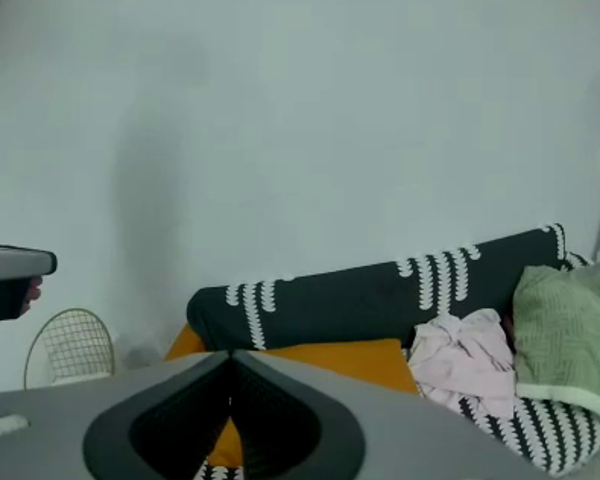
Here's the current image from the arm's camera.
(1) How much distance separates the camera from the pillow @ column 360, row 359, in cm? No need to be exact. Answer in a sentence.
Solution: The camera depth at the pillow @ column 360, row 359 is 79 cm.
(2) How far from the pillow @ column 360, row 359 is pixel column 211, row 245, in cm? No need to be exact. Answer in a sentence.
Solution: The direct distance between pixel column 211, row 245 and the pillow @ column 360, row 359 works out to 69 cm.
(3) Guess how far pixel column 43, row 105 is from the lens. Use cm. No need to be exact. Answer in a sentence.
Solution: In this image, the depth of pixel column 43, row 105 is roughly 53 cm.
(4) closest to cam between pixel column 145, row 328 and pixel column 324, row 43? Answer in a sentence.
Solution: The nearer to the camera, of pixel column 145, row 328 and pixel column 324, row 43, is pixel column 324, row 43.
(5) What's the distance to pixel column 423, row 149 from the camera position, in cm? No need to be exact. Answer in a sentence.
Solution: The camera depth at pixel column 423, row 149 is 78 cm.
